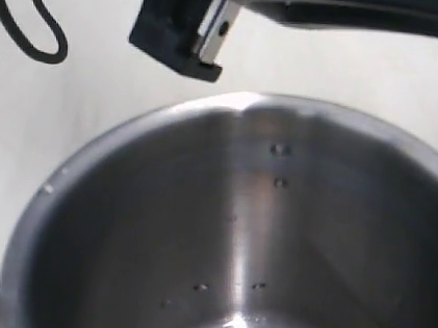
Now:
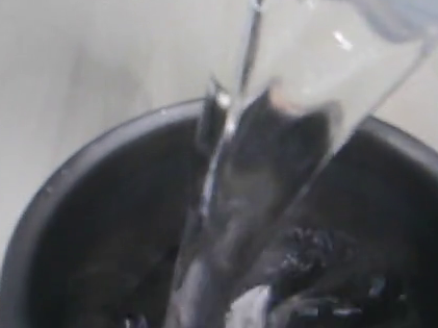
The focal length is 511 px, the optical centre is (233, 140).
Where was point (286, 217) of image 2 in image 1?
moved
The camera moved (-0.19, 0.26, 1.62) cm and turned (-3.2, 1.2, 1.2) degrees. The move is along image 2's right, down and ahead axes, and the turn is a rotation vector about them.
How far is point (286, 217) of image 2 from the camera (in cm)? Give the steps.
In image 1: it moved, so can't triangulate
Depth ≈ 10.4 cm
